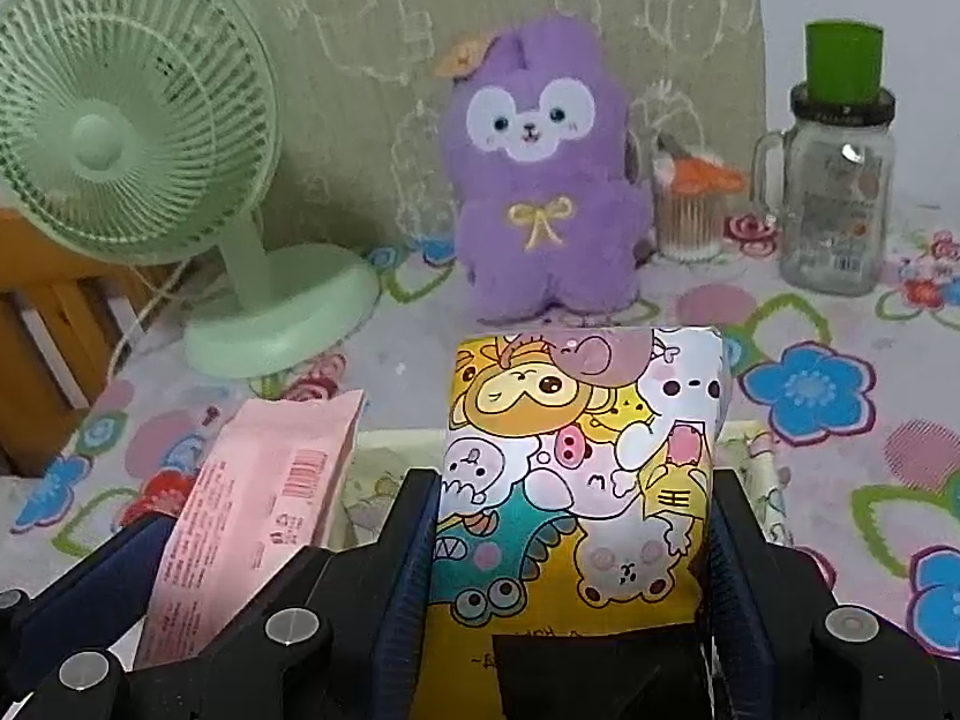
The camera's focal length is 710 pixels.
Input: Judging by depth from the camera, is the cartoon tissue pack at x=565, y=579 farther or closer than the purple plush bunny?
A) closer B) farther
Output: A)
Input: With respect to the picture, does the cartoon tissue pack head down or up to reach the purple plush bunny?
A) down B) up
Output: B)
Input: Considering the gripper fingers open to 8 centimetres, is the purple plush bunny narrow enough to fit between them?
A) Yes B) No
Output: B)
